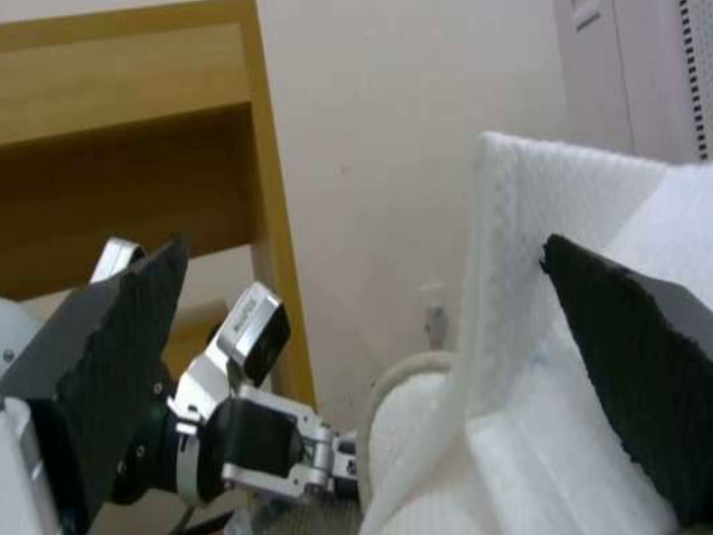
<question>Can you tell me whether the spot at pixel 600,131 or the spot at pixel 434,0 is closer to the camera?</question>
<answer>spot at pixel 600,131</answer>
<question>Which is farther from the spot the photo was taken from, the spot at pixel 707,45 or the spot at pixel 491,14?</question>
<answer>spot at pixel 491,14</answer>
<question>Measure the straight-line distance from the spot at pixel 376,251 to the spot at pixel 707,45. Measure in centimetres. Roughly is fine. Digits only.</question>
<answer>85</answer>
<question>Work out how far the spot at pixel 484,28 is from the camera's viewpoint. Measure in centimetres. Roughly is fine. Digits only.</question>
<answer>153</answer>
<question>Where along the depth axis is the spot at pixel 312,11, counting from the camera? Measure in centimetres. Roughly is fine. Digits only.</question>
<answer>133</answer>
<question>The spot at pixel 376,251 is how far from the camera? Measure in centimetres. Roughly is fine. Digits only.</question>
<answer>138</answer>
